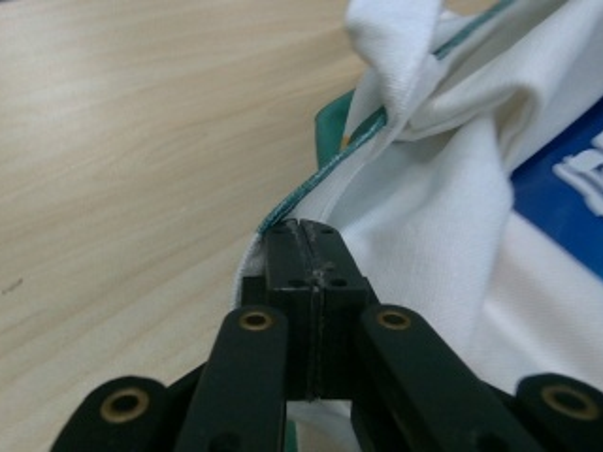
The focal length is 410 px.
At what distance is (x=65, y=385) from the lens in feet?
0.497

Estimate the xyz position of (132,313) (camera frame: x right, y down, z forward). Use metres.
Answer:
(-0.072, 0.037, 0.169)

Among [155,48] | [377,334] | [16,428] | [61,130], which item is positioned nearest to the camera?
[377,334]

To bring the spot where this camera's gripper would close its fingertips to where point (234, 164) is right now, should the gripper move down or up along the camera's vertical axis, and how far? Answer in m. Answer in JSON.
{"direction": "up", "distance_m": 0.040}

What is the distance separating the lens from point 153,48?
9.81 inches

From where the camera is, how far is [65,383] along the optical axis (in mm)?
152

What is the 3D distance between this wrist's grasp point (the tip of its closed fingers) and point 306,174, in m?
0.110

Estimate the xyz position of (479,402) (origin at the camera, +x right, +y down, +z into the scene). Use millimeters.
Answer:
(22, 22, 53)

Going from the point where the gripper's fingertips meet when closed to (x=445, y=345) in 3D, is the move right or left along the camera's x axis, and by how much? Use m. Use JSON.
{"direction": "right", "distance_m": 0.023}

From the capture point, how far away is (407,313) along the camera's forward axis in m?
0.074

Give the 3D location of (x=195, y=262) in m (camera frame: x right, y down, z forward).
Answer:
(-0.049, 0.017, 0.184)

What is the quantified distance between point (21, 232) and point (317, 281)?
0.166m

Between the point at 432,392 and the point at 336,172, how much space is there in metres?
0.076

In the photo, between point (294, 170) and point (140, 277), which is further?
point (294, 170)

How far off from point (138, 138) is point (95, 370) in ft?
0.393

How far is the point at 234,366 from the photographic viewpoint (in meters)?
0.058

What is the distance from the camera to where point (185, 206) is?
7.79 inches

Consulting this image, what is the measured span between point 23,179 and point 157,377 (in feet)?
0.397

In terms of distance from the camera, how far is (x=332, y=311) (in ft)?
0.254

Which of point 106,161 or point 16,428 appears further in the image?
point 106,161

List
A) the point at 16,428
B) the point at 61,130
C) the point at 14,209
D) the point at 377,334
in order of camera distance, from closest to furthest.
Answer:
the point at 377,334
the point at 16,428
the point at 14,209
the point at 61,130

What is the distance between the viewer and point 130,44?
24.8cm

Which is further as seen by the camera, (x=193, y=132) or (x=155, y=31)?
(x=155, y=31)

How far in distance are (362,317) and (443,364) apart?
0.016m

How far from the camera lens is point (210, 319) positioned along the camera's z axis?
173 millimetres

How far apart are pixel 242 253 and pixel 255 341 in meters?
0.127

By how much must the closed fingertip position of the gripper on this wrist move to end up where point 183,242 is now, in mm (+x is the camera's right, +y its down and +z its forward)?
(-55, 0, 74)
